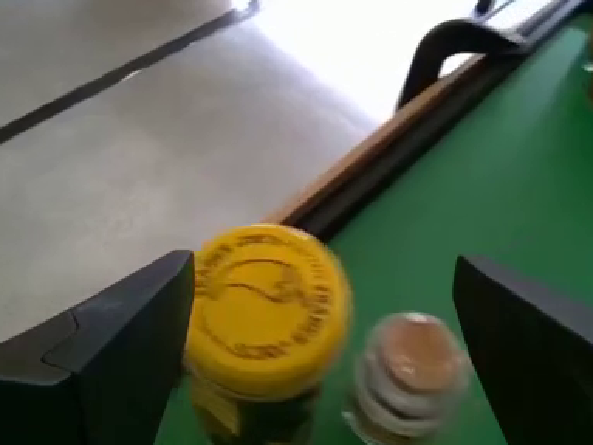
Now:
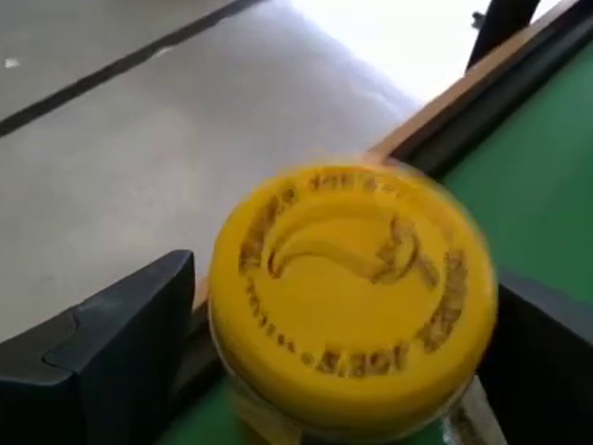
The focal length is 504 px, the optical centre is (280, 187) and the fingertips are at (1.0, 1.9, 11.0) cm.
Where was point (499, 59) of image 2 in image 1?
[411, 111]
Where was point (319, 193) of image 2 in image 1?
[243, 245]
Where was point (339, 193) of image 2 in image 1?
[255, 246]
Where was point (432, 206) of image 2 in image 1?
[312, 255]
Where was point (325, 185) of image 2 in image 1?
[245, 244]
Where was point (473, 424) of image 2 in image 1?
[357, 401]
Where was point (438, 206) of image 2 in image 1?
[316, 255]
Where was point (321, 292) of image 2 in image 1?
[239, 310]
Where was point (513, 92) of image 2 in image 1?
[420, 140]
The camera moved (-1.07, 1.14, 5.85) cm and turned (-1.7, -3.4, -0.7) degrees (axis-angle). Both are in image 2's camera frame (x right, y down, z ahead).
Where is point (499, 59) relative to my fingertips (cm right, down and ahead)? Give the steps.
Same point in image 1: (411, 111)
Lens distortion: small
Corrected for the turn = (411, 111) rotated by (1.7, 3.4, 0.7) degrees = (445, 96)
Disparity in x = 445 - 499 = -54 px
Pixels from centre = 445 - 280 = 165 px
Depth = (focal length * move right - pixels from centre * move ahead) / disparity = (504 * (-1.07) - 165 * 5.85) / (-54) = (-539.28 - 965.25) / (-54) = -1504.53 / (-54) = 27.9 cm
Right of the camera = (x - centre x) * depth / focal length = (499 - 280) * 27.9 / 504 = 12.1 cm
Down from the camera = (y - centre y) * depth / focal length = (59 - 187) * 27.9 / 504 = -7.1 cm
From the fingertips = (right, down, depth) - fingertips = (12.1, -7.1, 27.9) - (1.0, 1.9, 11.0) = (11.1, -9.0, 16.9) cm
Between the fingers? no
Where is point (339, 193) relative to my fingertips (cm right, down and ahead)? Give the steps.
Same point in image 1: (255, 246)
Lens distortion: small
Corrected for the turn = (255, 246) rotated by (1.7, 3.4, 0.7) degrees = (284, 231)
Disparity in x = 284 - 339 = -55 px
Pixels from centre = 284 - 280 = 4 px
Depth = (focal length * move right - pixels from centre * move ahead) / disparity = (504 * (-1.07) - 4 * 5.85) / (-55) = (-539.28 - 23.4) / (-55) = -562.68 / (-55) = 10.2 cm
Right of the camera = (x - centre x) * depth / focal length = (339 - 280) * 10.2 / 504 = 1.2 cm
Down from the camera = (y - centre y) * depth / focal length = (193 - 187) * 10.2 / 504 = 0.1 cm
From the fingertips = (right, down, depth) - fingertips = (1.2, 0.1, 10.2) - (1.0, 1.9, 11.0) = (0.2, -1.8, -0.8) cm
Between the fingers? no
